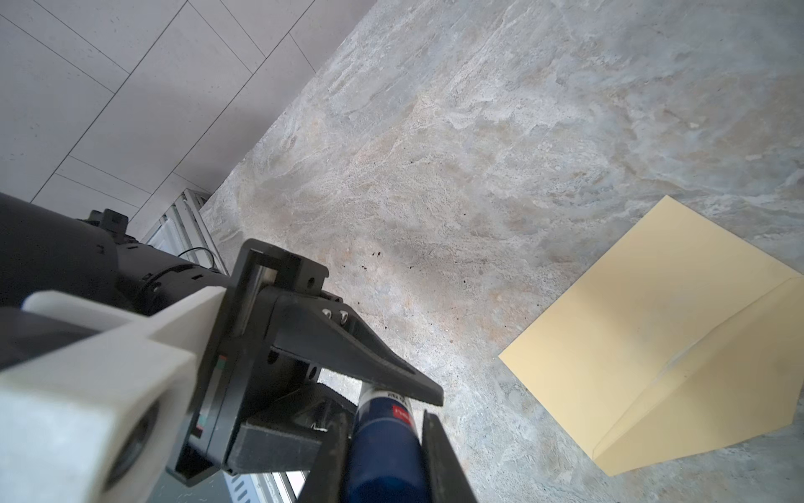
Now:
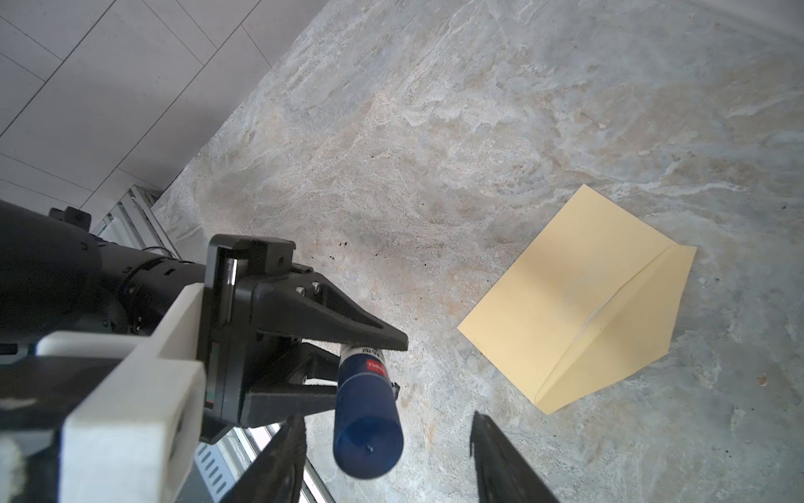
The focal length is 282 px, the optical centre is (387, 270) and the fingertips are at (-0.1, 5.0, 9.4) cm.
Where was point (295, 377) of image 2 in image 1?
[302, 419]
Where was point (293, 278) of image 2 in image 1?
[321, 301]
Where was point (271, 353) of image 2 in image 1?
[281, 387]
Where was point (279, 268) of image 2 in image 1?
[308, 289]
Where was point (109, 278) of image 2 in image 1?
[127, 284]
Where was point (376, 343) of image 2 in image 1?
[405, 388]
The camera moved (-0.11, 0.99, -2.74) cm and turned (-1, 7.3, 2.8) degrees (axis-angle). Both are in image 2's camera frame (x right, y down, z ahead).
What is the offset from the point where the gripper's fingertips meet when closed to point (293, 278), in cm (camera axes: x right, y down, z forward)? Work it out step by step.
Match in image 1: (321, 301)
Lens distortion: small
Without the rotation = (321, 301) rotated by (1, -7.3, -2.8) degrees = (283, 301)
Disparity in y = 301 − 278 = 23 px
Pixels from centre = 301 − 270 = 31 px
Depth = (focal length × move down − pixels from centre × move ahead) ÷ disparity = (282 × 0.99 − 31 × (-2.74)) ÷ 23 = (279.18 − (-84.94)) ÷ 23 = 364.12 ÷ 23 = 15.8 cm
Right of the camera = (x − centre x) × depth ÷ focal length = (293 − 387) × 15.8 ÷ 282 = -5.3 cm
Down from the camera = (y − centre y) × depth ÷ focal length = (278 − 270) × 15.8 ÷ 282 = 0.4 cm
From the fingertips = (right, down, depth) − fingertips = (-5.3, 0.4, 15.8) − (-0.1, 5.0, 9.4) = (-5.2, -4.6, 6.4) cm
Is that point where the fingertips would close? no
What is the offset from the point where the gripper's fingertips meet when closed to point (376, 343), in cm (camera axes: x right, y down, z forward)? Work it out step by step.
Match in image 1: (405, 388)
Lens distortion: small
Without the rotation = (405, 388) rotated by (1, -7.3, -2.8) degrees = (375, 382)
Disparity in y = 382 − 343 = 39 px
Pixels from centre = 382 − 270 = 112 px
Depth = (focal length × move down − pixels from centre × move ahead) ÷ disparity = (282 × 0.99 − 112 × (-2.74)) ÷ 39 = (279.18 − (-306.88)) ÷ 39 = 586.06 ÷ 39 = 15.0 cm
Right of the camera ≈ -0.6 cm
Down from the camera ≈ 3.6 cm
From the fingertips = (right, down, depth) − fingertips = (-0.6, 3.6, 15.0) − (-0.1, 5.0, 9.4) = (-0.5, -1.4, 5.6) cm
Is that point where the fingertips would close? no
